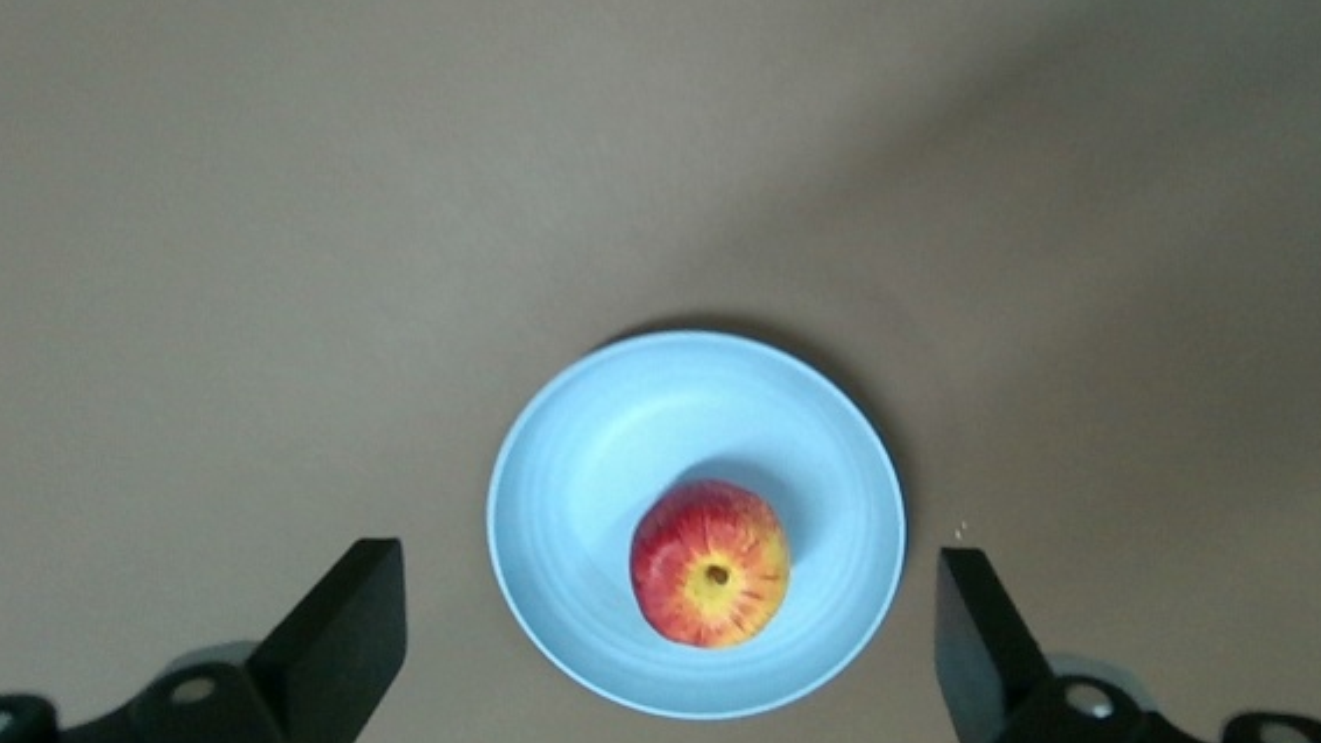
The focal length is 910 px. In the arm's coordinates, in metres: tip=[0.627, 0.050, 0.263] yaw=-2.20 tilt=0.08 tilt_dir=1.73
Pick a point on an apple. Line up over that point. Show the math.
Apple: at (709, 553)
Spot straight below the gripper: (741, 306)
Gap right in the image ≈ -0.013 m
Gap up in the image ≈ -0.097 m
Image right, in the arm's axes = (cos(yaw), sin(yaw)) = (cos(-2.20), sin(-2.20)) = (-0.589, -0.808)
Image up, in the arm's axes = (-sin(yaw), cos(yaw)) = (0.808, -0.589)
Move = gap right × image right + gap up × image up = -0.013 × (-0.589, -0.808) + (-0.097) × (0.808, -0.589) = (-0.071, 0.068) m
Target = tip + move = (0.627, 0.050) + (-0.071, 0.068) = (0.556, 0.118) m
Length of the move = √((-0.071)² + 0.068²) = 0.098 m
Lined up already (within 0.02 m)? 0.098 ≥ 0.02, so no
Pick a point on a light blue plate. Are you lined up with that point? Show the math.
Light blue plate: at (658, 411)
Spot straight below the gripper: (741, 306)
Gap right in the image ≈ -0.042 m
Gap up in the image ≈ -0.051 m
Image right, in the arm's axes = (cos(yaw), sin(yaw)) = (cos(-2.20), sin(-2.20)) = (-0.589, -0.808)
Image up, in the arm's axes = (-sin(yaw), cos(yaw)) = (0.808, -0.589)
Move = gap right × image right + gap up × image up = -0.042 × (-0.589, -0.808) + (-0.051) × (0.808, -0.589) = (-0.016, 0.064) m
Target = tip + move = (0.627, 0.050) + (-0.016, 0.064) = (0.611, 0.114) m
Length of the move = √((-0.016)² + 0.064²) = 0.066 m
Lined up (within 0.02 m)? 0.066 ≥ 0.02, so no
